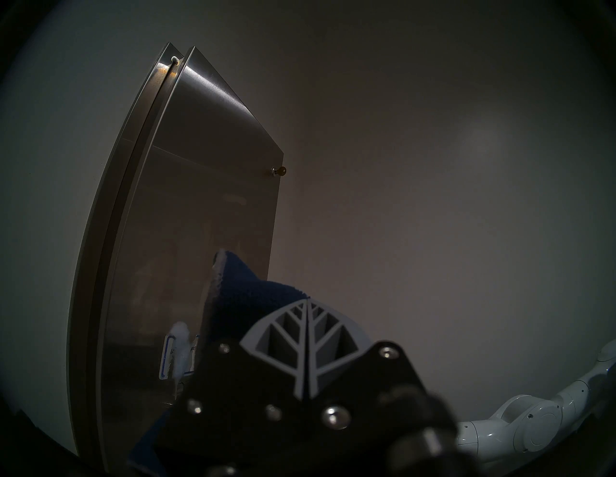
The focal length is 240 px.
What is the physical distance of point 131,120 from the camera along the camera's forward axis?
26.3 cm

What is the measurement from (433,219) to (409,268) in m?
0.147

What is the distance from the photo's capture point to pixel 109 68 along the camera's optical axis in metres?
0.225

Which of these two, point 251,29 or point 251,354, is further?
point 251,29

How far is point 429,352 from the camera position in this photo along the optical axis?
21.46 inches

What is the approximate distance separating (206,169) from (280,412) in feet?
1.136

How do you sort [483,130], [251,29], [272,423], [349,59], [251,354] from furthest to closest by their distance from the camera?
1. [349,59]
2. [483,130]
3. [251,29]
4. [251,354]
5. [272,423]

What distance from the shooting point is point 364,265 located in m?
0.638

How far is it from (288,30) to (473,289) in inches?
37.36

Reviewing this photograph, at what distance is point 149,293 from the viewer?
25.2 centimetres

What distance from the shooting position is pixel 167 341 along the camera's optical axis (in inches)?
10.62

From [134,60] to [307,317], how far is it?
0.403 m

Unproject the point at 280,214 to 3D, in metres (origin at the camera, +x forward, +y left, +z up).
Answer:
(0.646, 0.073, 0.071)

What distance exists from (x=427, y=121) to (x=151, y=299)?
0.794m

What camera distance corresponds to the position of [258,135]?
456mm

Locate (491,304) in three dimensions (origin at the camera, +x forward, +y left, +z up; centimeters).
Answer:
(51.8, -45.3, -16.0)

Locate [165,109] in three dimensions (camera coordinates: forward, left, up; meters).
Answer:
(0.262, 0.178, 0.163)

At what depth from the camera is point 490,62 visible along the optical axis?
1.989 ft

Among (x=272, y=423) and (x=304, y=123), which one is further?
(x=304, y=123)

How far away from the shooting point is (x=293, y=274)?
70.3 cm

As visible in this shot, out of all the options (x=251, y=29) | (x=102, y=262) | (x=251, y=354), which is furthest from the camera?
(x=251, y=29)

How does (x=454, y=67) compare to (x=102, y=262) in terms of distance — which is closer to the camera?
(x=102, y=262)

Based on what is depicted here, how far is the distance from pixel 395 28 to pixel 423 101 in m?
0.390
